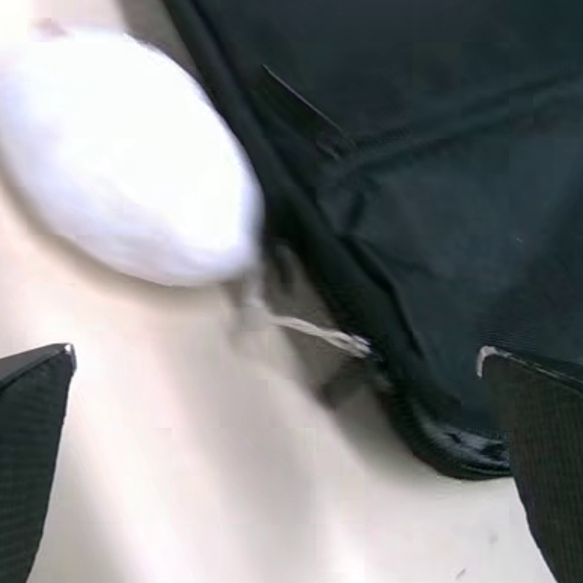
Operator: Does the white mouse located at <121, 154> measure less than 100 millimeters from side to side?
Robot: Yep.
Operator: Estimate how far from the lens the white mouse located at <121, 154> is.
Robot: 165 millimeters.
